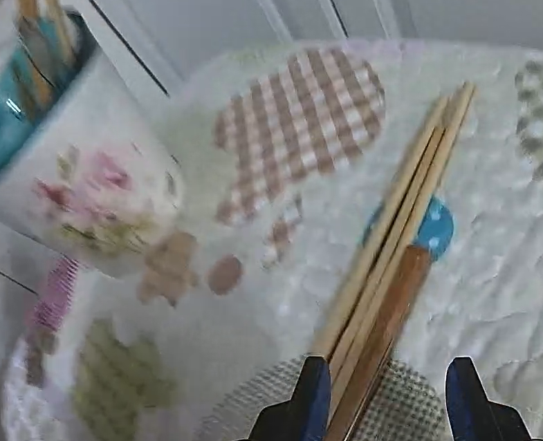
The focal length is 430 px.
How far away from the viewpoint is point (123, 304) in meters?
0.254

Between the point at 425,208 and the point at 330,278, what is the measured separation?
53 mm

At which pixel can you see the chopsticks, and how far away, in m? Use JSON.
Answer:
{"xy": [405, 215], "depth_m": 0.184}

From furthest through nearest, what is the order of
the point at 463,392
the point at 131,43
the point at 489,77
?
the point at 131,43
the point at 489,77
the point at 463,392

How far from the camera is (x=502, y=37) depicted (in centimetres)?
40.6

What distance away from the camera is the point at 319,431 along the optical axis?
9.8cm

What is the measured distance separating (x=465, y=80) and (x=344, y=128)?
75mm

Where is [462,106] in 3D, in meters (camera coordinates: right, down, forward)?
(0.098, -0.063, 0.205)

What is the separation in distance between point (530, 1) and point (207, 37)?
0.482 meters

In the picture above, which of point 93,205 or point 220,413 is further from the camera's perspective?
point 93,205

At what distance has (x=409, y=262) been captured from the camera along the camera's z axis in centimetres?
17.0

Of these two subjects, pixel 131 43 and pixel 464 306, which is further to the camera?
pixel 131 43

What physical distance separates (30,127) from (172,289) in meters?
0.119

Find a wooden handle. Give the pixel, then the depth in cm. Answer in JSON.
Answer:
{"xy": [388, 318], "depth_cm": 16.1}

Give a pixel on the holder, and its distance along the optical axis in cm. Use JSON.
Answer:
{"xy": [66, 159], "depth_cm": 19.6}

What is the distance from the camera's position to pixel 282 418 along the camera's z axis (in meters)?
0.092

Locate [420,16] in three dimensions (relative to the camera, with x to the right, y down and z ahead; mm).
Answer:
(161, -248, 443)

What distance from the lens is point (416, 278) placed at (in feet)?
0.541

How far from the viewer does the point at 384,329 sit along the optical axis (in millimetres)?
160

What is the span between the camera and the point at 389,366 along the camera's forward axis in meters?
0.154
